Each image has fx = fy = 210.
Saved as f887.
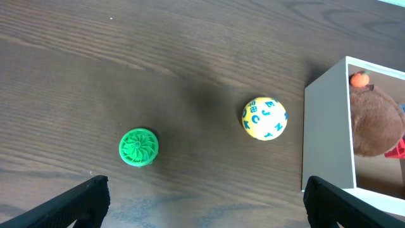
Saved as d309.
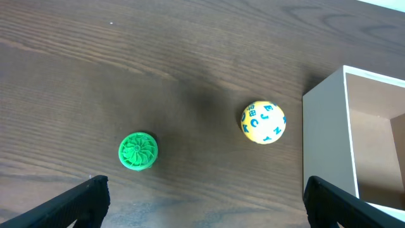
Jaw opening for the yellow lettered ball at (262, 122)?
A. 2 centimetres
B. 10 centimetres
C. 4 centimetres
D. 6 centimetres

D. 6 centimetres

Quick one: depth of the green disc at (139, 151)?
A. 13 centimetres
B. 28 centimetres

B. 28 centimetres

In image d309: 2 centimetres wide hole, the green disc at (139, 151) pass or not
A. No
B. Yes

A. No

